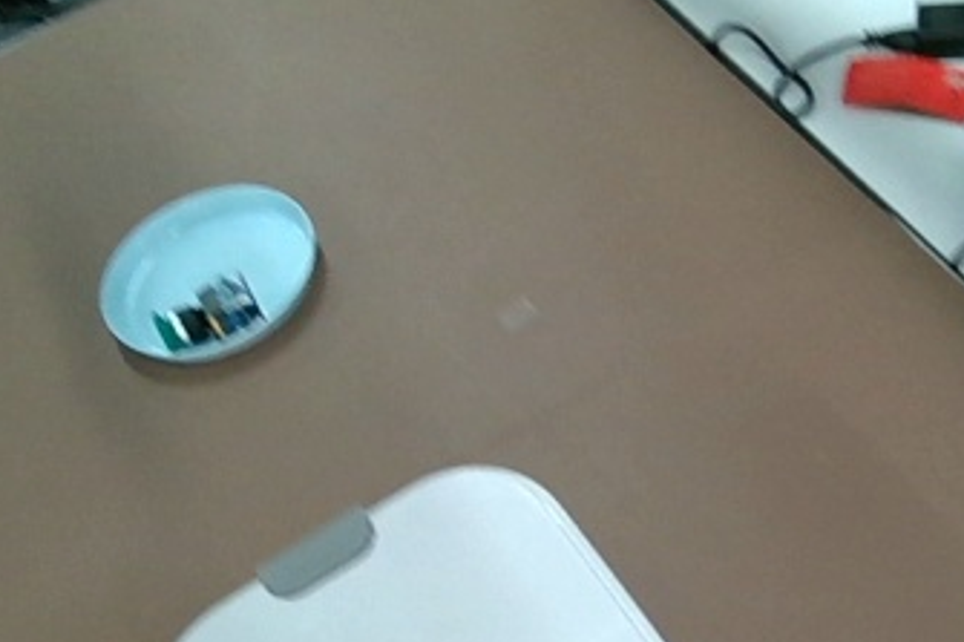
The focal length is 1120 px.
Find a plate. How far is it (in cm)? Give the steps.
Pixel: (231, 240)
Edge pixels: (102, 315), (315, 235)
Apparent span = √((315 - 102)² + (315 - 235)²) = 228 px
True span ≈ 18.5 cm
Distance = focal length × true span / apparent span = 1120 × 18.5 / 228 = 90.9 cm
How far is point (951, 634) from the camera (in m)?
0.680
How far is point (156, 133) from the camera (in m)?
1.056
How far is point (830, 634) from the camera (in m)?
0.692
